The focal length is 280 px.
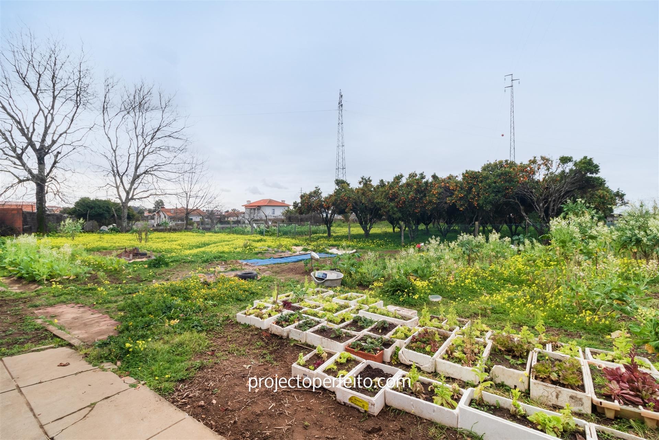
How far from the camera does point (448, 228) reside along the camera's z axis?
17.3 metres

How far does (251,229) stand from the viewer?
24641 mm

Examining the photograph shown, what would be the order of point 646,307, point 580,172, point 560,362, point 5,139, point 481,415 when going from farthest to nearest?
point 5,139, point 580,172, point 646,307, point 560,362, point 481,415

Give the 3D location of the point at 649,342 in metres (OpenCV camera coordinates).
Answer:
(2.74, 1.04, 2.43)

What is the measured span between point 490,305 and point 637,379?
8.65 feet

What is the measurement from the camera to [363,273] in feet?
22.8

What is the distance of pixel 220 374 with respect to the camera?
9.89 ft

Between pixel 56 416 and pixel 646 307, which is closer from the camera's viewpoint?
pixel 56 416

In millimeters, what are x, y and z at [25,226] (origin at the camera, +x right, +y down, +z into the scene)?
(-20190, 422, 18844)

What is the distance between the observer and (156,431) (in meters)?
2.18

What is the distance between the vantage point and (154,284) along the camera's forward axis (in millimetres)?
6539

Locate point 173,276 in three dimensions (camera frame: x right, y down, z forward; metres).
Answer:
(-4.38, 1.59, 7.96)

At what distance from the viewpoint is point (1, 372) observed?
117 inches

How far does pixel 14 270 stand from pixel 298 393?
8764 mm

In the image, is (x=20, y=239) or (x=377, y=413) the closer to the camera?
(x=377, y=413)

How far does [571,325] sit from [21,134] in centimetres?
2827

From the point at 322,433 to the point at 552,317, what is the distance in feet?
13.4

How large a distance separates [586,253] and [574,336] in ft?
7.75

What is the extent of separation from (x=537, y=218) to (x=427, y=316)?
15.0 meters

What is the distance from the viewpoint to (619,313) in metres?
4.15

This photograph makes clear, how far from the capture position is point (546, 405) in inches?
93.5

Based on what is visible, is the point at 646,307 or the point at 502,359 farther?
the point at 646,307

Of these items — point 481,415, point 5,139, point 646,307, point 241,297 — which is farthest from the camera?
point 5,139
